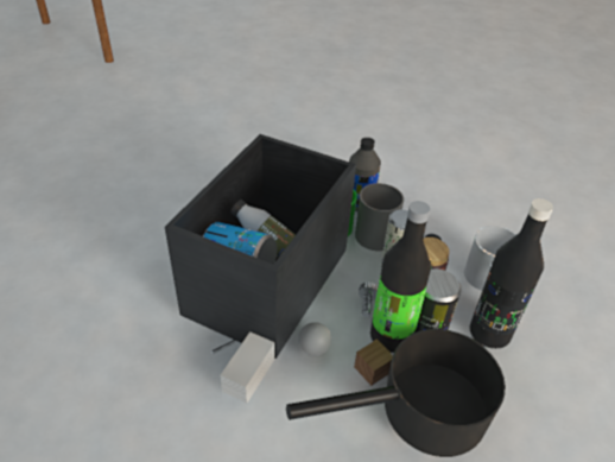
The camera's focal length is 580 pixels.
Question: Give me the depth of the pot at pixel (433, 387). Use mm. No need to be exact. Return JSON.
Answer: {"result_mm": 955}

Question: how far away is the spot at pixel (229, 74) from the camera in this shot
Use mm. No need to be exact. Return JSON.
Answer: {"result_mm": 1717}

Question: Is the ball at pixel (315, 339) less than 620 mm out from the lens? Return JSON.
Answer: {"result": false}

